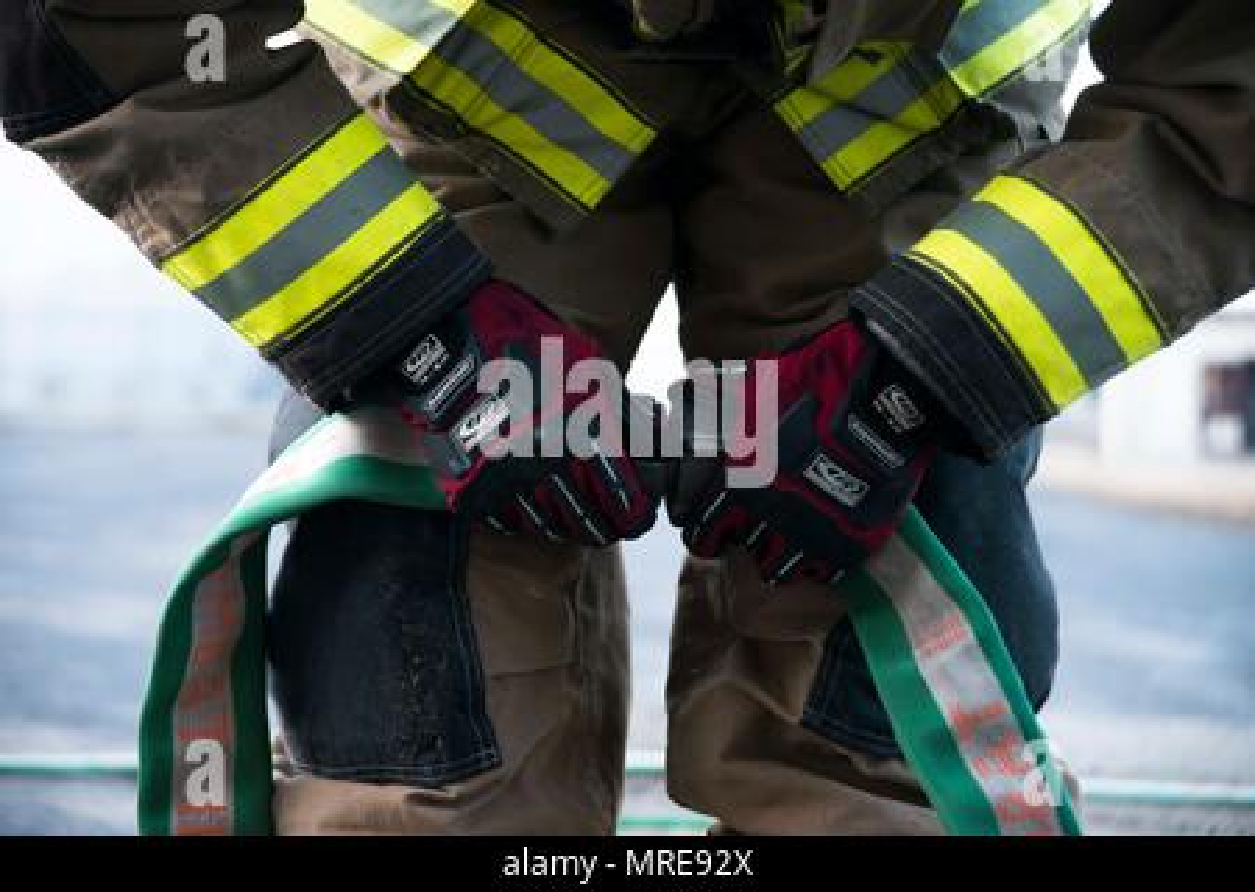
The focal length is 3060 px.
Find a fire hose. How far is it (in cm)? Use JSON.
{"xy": [383, 466], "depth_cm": 188.1}
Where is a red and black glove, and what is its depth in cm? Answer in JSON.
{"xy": [818, 461], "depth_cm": 182.4}
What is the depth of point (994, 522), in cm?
197.8
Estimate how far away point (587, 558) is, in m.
2.017
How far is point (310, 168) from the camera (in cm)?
180.2
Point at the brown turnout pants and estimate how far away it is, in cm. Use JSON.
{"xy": [578, 600], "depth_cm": 200.3}
